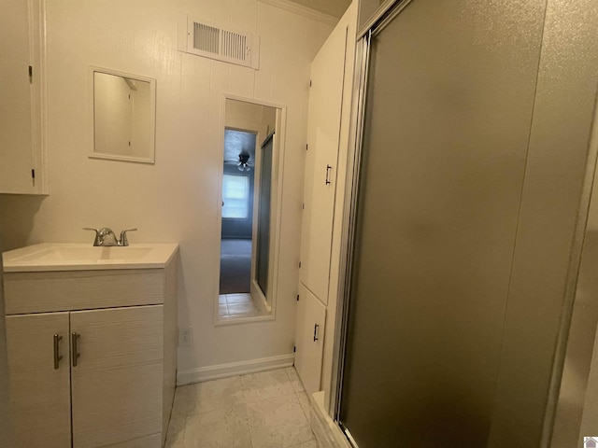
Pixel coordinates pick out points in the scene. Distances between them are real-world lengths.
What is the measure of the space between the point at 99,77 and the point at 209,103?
606mm

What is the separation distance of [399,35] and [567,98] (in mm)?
677

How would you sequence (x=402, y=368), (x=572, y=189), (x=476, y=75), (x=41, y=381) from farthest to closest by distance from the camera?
(x=41, y=381), (x=402, y=368), (x=476, y=75), (x=572, y=189)

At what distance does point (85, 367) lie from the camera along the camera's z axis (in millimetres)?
1043

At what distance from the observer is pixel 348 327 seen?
45.6 inches

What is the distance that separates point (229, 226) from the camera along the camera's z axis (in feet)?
5.64

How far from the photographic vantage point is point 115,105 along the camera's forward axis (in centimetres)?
142

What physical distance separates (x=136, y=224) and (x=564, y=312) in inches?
73.8

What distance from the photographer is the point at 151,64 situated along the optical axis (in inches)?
56.9

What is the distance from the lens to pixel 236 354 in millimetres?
1750

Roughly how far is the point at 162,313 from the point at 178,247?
54 centimetres

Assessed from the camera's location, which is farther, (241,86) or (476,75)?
(241,86)

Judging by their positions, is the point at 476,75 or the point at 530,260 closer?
the point at 530,260

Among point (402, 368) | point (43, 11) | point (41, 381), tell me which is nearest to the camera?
point (402, 368)

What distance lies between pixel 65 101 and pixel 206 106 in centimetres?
75

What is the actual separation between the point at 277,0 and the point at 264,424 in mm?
2719

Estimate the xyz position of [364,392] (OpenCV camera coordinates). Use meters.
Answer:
(0.29, 0.73, 1.02)

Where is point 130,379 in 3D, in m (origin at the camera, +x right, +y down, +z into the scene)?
(-0.79, 0.73, 1.10)

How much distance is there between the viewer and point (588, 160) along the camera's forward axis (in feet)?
1.40

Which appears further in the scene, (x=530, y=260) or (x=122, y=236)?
(x=122, y=236)

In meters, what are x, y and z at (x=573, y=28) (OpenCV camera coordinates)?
(0.53, -0.38, 0.45)

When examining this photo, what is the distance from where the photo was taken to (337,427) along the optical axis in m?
1.14

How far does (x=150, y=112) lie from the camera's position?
4.82ft
